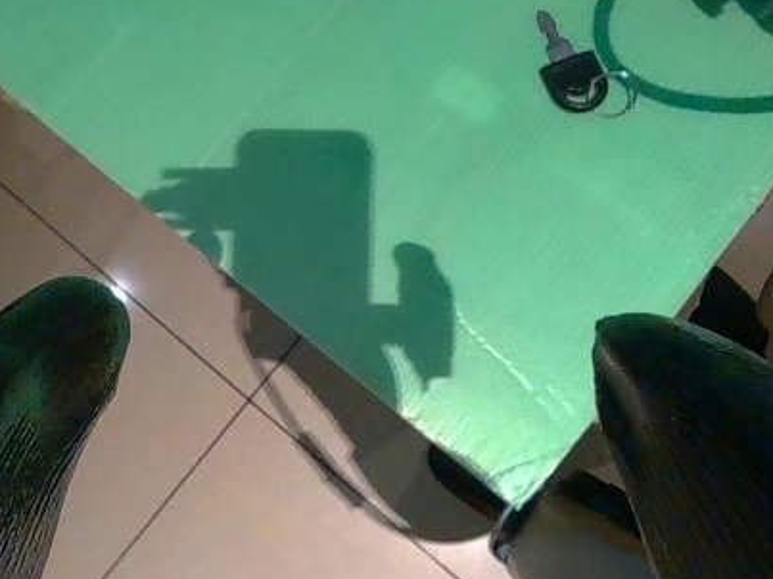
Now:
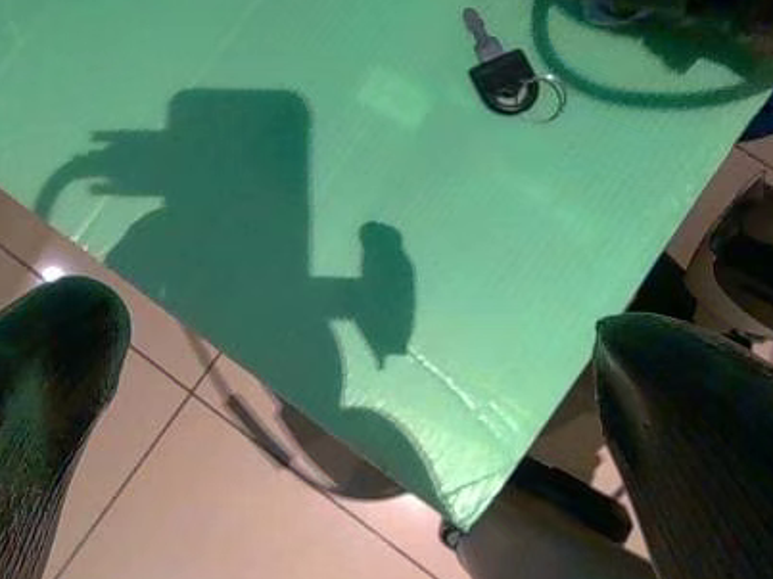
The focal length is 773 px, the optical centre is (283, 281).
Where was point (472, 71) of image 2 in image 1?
[543, 70]
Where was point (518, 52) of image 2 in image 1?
[589, 53]
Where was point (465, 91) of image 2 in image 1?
[535, 88]
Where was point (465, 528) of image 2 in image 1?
[516, 510]
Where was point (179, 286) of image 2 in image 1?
[252, 260]
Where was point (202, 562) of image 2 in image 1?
[248, 572]
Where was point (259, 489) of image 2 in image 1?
[310, 504]
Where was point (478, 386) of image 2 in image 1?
[536, 370]
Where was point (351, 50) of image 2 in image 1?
[427, 47]
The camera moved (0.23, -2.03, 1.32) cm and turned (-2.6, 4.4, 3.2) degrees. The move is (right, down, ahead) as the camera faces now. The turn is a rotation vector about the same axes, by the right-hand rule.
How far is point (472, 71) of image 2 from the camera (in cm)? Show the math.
Match in image 1: (543, 70)
Lens distortion: small
With the camera's turn undone = (543, 70) rotated by (2.6, -4.4, -3.2) degrees = (469, 24)
Parallax in y = 24 − 71 = -47 px
Pixels from centre = 24 − 281 = -257 px
Depth = (focal length × move down − pixels from centre × move ahead) / parallax = (773 × (-2.03) − (-257) × 1.32) / (-47) = (-1569.19 − (-339.24)) / (-47) = -1229.95 / (-47) = 26.2 cm
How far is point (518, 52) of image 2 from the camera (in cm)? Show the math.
Match in image 1: (589, 53)
Lens distortion: small
With the camera's turn undone = (589, 53) rotated by (2.6, -4.4, -3.2) degrees = (512, 6)
Parallax in y = 6 − 52 = -46 px
Pixels from centre = 6 − 281 = -275 px
Depth = (focal length × move down − pixels from centre × move ahead) / parallax = (773 × (-2.03) − (-275) × 1.32) / (-46) = (-1569.19 − (-363)) / (-46) = -1206.19 / (-46) = 26.2 cm
